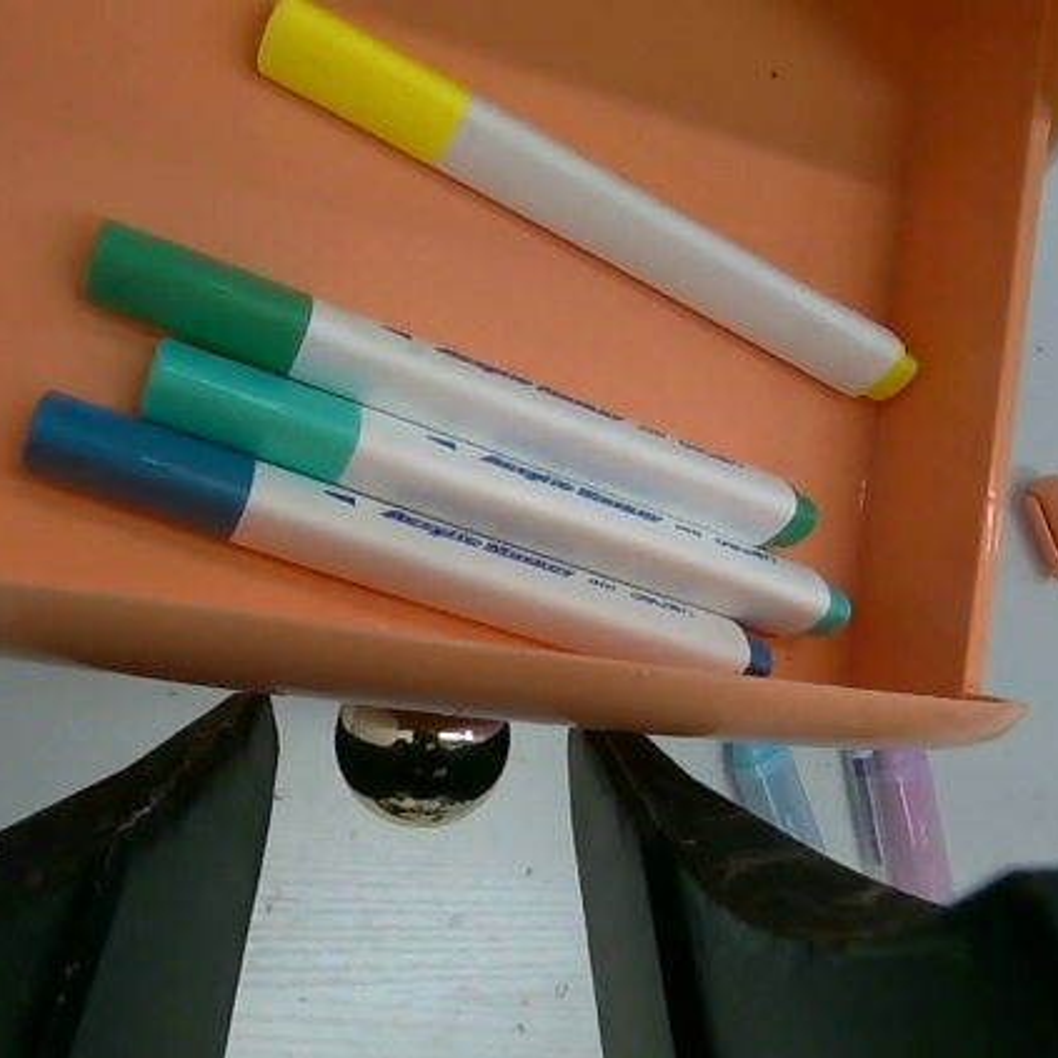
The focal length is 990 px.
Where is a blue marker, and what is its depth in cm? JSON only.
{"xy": [268, 511], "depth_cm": 14.0}
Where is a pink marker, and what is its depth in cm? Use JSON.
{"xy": [904, 786], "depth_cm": 38.8}
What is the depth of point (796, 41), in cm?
17.2
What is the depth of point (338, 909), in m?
0.33
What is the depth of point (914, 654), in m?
0.17
